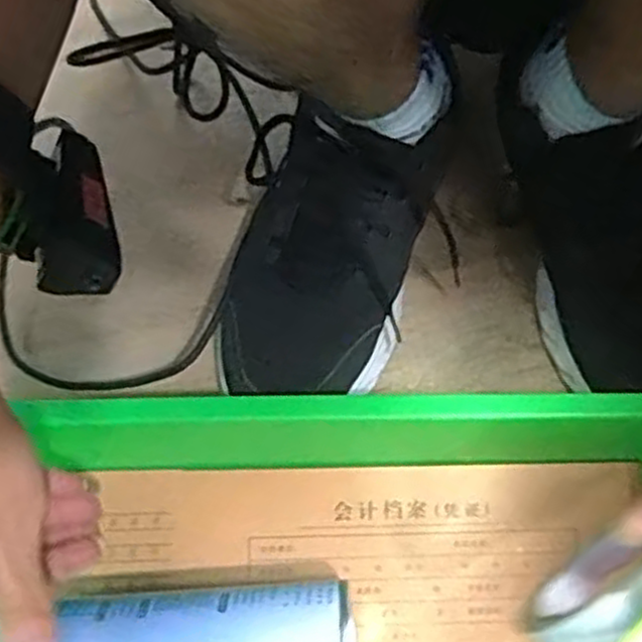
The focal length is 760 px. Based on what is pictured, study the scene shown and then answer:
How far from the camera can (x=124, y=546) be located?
423 millimetres

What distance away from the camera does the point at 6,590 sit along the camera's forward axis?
0.943 feet

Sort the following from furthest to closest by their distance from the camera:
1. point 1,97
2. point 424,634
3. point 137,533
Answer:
point 137,533
point 424,634
point 1,97

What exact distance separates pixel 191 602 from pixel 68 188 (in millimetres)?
192

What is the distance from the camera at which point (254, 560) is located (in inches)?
16.28

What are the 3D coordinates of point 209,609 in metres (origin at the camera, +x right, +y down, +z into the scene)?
(-0.053, 0.137, 0.351)

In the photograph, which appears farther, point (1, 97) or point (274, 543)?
point (274, 543)

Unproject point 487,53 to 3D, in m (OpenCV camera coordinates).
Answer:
(0.108, -0.168, 0.508)

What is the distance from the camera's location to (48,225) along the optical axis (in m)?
0.331

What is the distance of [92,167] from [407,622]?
0.271 meters

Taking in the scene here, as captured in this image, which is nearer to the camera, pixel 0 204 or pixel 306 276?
pixel 0 204

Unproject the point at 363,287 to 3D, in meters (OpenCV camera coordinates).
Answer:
(0.025, -0.017, 0.438)

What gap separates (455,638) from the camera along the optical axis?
1.261 ft

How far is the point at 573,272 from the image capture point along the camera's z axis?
443mm

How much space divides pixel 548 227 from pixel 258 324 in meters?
0.179

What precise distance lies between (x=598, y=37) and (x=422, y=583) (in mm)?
287

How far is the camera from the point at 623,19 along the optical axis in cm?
33.3

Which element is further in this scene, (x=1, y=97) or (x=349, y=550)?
(x=349, y=550)

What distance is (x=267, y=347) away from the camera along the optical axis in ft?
1.471

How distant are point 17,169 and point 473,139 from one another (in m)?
0.299

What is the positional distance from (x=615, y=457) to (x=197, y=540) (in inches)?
9.70

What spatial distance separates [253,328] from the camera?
0.454 meters

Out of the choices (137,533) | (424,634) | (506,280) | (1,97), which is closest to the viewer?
(1,97)
